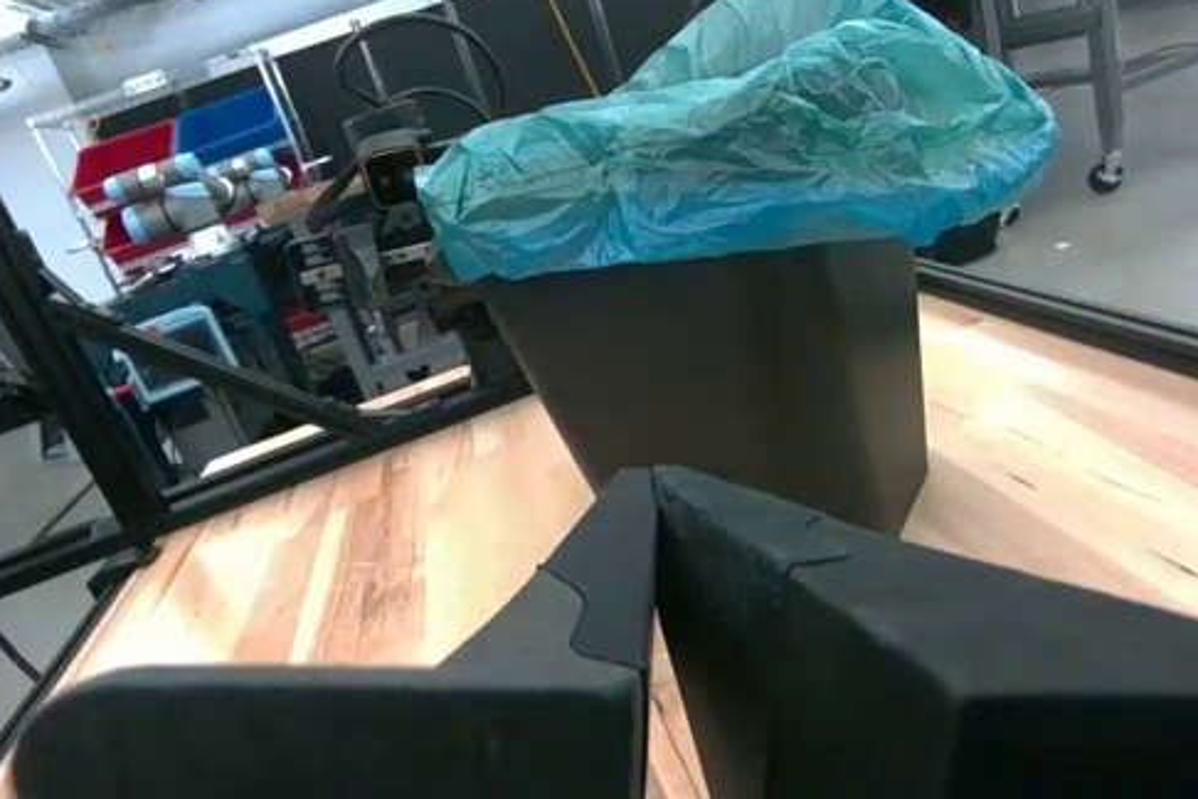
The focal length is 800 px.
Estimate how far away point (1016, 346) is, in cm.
54.1
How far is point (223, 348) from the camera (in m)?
2.544
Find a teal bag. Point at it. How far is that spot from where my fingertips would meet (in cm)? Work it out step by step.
Where the fingertips would meet: at (649, 498), depth ≈ 10.9 cm
Teal bag: at (819, 124), depth ≈ 27.1 cm
Ahead = object depth − fingertip depth = 27.1 − 10.9 = 16.2 cm
Right of the fingertips ≈ 7.4 cm
Down from the fingertips ≈ -10.0 cm
Total distance = √(ahead² + right² + down²) = √(16.2² + 7.4² + (-10.0)²) = 20.4 cm
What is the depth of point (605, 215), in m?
0.298
